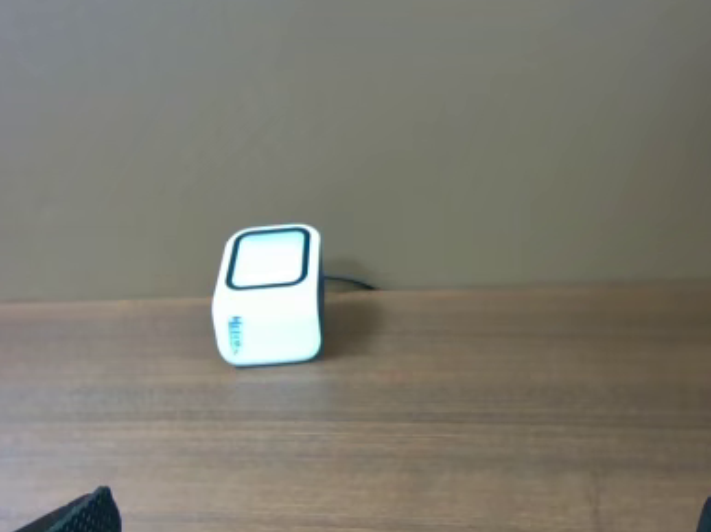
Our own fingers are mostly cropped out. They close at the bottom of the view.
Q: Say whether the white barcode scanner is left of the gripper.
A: Yes.
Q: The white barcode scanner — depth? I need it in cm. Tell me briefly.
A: I'd say 50.2 cm.
